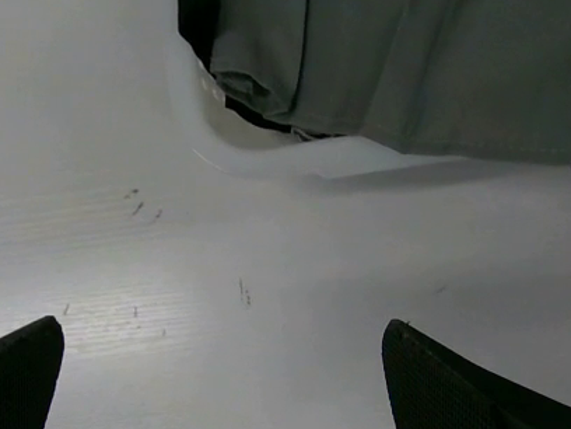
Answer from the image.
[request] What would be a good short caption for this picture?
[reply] Dark fabric draped over a white bin
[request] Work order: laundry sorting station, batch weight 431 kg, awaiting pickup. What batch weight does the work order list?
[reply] The work order lists a batch weight of 431 kg.
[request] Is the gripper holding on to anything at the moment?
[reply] No, its fingers are apart with nothing between them.
[request] Determine the axial distance between the fingertips and the grey garment at x=440, y=41. Answer in centimetres. Format: JSON
[reply] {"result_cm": 15.3}
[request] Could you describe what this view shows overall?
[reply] A pale, scuffed surface fills most of the view, with several small dark marks on it. At the top, dark grey-green fabric hangs over the edge of a white plastic container. Two dark gripper fingertips reach in from the bottom corners.
